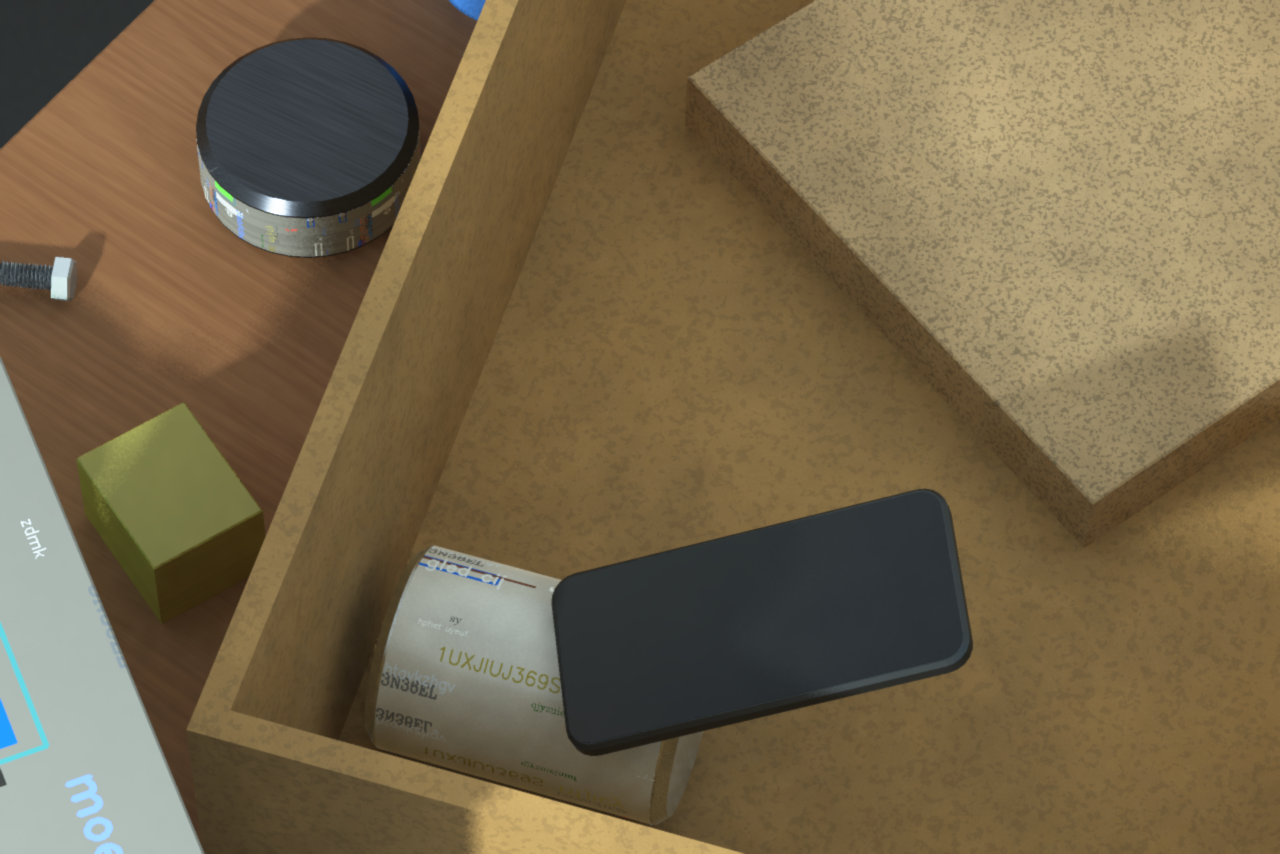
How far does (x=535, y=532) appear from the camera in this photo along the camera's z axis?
66.83 inches

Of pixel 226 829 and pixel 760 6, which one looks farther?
pixel 760 6

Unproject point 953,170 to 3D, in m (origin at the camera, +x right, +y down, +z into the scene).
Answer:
(0.119, -0.097, 1.750)

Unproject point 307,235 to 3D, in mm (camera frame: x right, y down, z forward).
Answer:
(-126, -72, 1748)

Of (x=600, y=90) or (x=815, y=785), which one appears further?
(x=600, y=90)

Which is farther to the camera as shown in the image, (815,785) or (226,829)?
(815,785)

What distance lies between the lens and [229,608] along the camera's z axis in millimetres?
1681

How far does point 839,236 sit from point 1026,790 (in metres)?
0.229

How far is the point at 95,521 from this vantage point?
1.691 metres

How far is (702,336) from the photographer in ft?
5.727

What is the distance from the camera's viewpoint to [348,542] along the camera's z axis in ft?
5.172

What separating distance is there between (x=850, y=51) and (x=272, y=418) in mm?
266

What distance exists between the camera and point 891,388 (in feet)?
5.690

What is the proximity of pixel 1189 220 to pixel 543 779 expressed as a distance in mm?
343

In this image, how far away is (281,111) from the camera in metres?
1.760

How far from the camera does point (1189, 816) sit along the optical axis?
163.8cm

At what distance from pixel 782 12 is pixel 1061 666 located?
31.2 centimetres
